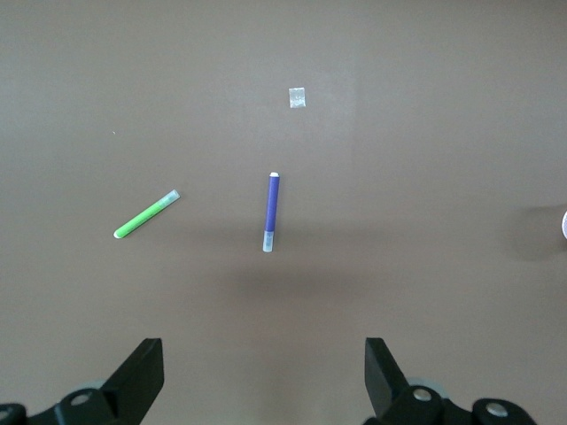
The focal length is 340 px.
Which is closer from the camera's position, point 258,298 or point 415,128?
point 415,128

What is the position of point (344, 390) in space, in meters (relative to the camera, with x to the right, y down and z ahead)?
(0.105, 0.316, 0.622)

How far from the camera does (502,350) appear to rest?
0.596m

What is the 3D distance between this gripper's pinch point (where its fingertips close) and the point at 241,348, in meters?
0.489

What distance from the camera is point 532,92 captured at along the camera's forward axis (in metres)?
0.521

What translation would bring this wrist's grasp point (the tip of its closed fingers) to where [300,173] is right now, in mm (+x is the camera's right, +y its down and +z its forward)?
(34, -133, 394)

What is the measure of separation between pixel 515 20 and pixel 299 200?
1.368 ft

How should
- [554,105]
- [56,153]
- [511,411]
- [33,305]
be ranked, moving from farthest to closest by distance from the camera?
[33,305] > [56,153] > [554,105] > [511,411]

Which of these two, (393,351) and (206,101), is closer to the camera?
(206,101)

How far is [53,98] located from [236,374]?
564 millimetres

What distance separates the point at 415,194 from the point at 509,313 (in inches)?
10.58

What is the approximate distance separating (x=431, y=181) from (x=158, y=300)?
0.508m

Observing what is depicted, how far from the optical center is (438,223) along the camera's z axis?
563mm

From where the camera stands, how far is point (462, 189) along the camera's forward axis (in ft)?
1.809

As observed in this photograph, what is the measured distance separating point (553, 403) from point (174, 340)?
2.257ft

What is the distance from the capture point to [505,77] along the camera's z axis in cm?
51.9

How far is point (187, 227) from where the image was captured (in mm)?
582

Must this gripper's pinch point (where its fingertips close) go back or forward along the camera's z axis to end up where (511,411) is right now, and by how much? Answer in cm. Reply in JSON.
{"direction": "back", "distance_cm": 7.1}

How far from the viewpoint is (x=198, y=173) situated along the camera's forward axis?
56.5cm

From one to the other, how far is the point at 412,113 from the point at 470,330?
0.384 m

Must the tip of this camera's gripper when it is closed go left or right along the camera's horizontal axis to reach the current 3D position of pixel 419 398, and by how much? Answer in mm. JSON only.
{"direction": "right", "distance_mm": 50}

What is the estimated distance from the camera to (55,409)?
0.101 m

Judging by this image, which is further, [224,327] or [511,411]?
[224,327]

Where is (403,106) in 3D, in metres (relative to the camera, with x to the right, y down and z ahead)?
(0.183, -0.171, 0.533)

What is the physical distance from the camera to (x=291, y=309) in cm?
59.9

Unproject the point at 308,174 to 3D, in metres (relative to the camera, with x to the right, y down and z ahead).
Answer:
(0.036, -0.068, 0.558)

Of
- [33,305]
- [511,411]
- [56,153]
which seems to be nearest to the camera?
[511,411]
